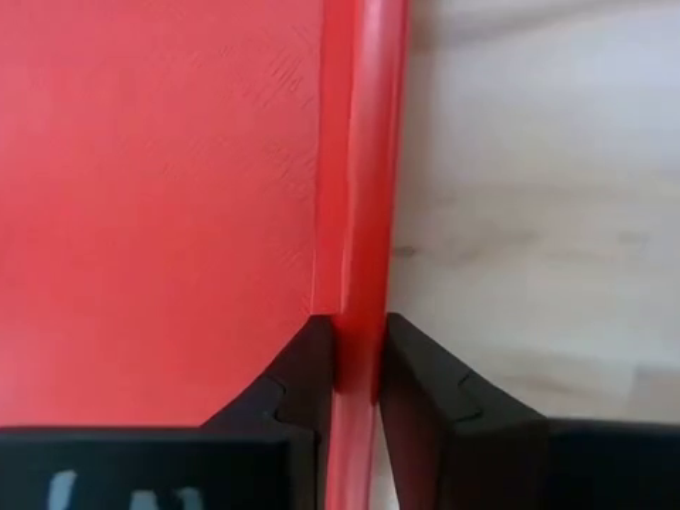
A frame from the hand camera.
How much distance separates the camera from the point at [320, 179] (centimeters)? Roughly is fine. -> Roughly 12 centimeters from the viewpoint.
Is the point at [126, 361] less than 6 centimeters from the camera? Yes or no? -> no
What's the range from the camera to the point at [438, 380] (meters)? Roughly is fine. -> Its depth is about 0.07 meters.
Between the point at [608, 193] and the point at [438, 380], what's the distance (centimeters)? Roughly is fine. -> Roughly 6 centimeters in a straight line.
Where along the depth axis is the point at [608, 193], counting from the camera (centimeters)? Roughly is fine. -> It's about 10 centimeters away.
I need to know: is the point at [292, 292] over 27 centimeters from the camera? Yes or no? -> no
